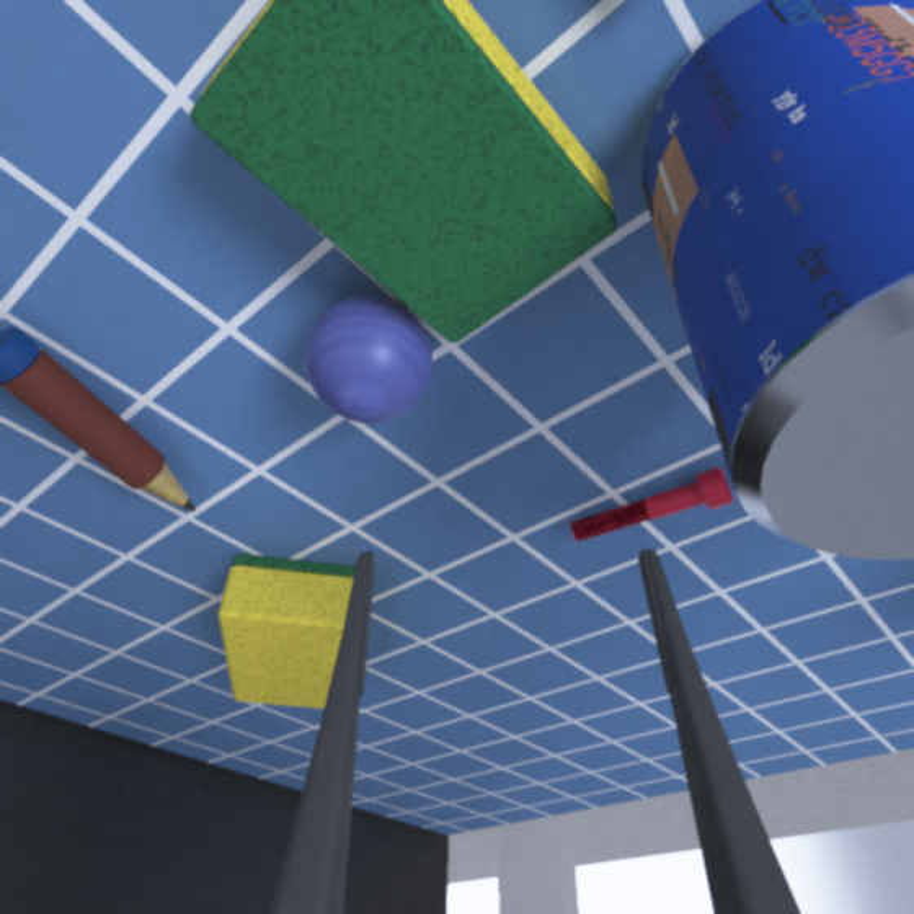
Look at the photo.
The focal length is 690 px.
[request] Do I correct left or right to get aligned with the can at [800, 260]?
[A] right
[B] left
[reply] [A]
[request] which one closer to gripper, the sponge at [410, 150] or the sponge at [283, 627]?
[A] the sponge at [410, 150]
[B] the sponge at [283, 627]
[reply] [A]
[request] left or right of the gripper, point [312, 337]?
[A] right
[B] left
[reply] [B]
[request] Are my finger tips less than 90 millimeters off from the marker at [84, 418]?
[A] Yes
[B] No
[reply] [B]
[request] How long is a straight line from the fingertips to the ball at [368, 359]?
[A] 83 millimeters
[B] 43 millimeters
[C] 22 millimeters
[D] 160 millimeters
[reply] [A]
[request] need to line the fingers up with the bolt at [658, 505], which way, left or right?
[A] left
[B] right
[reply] [B]
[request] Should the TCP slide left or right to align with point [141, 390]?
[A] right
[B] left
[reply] [B]
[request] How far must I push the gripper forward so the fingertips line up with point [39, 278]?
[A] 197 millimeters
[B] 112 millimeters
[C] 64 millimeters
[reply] [B]
